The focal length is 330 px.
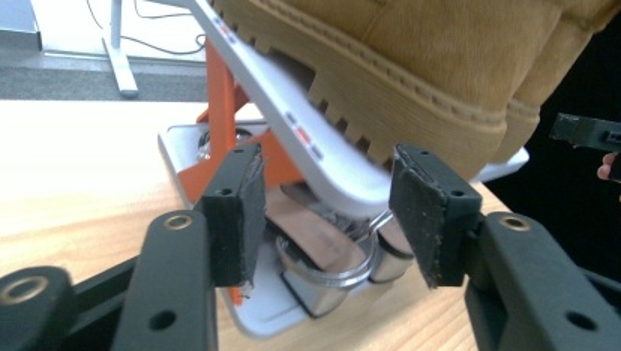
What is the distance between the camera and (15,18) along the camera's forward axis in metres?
1.193

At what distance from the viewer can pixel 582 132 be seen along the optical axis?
0.915 ft

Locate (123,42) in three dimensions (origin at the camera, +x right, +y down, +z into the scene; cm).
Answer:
(-90.9, -64.7, 155.1)

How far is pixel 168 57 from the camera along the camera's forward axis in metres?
1.630

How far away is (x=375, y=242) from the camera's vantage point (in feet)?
0.822

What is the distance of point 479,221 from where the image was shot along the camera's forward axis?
0.079 metres

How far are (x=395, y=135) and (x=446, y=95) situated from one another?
1.19 inches

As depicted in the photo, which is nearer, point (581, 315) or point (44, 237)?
point (581, 315)

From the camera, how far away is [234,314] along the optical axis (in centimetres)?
25.5

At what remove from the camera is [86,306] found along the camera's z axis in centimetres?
6.2

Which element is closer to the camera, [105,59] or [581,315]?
[581,315]

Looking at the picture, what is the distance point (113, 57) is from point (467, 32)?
63.78 inches

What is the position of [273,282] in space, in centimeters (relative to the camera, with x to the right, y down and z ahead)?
(-3.2, 9.5, 28.7)

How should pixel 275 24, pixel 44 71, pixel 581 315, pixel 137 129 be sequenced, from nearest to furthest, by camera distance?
pixel 581 315 → pixel 275 24 → pixel 137 129 → pixel 44 71

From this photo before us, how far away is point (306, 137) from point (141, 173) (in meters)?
0.226

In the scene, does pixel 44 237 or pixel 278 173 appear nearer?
pixel 278 173

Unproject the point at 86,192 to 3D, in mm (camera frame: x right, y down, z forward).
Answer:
(-197, 15, 281)

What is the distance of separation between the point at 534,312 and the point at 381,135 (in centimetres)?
12.8

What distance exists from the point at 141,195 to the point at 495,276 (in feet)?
1.010

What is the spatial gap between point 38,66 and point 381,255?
4.991 ft

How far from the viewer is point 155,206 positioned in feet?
0.987

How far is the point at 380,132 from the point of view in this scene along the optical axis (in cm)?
17.2

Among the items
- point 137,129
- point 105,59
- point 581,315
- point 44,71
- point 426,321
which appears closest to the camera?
point 581,315
